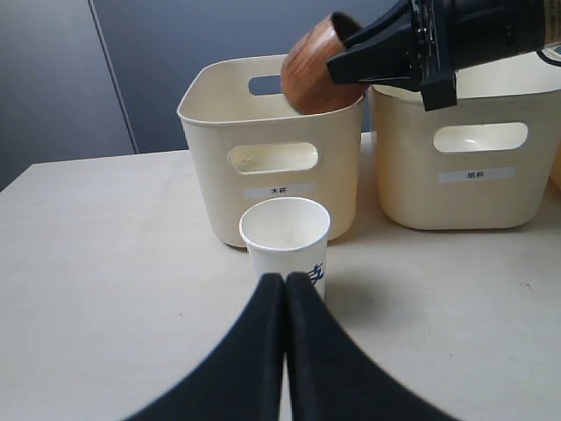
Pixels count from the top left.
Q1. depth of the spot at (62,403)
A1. 33.3 centimetres

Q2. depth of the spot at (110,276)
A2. 46.2 centimetres

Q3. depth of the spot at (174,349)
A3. 36.6 centimetres

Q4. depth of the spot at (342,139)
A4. 40.7 centimetres

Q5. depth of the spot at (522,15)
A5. 27.7 centimetres

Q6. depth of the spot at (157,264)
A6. 47.2 centimetres

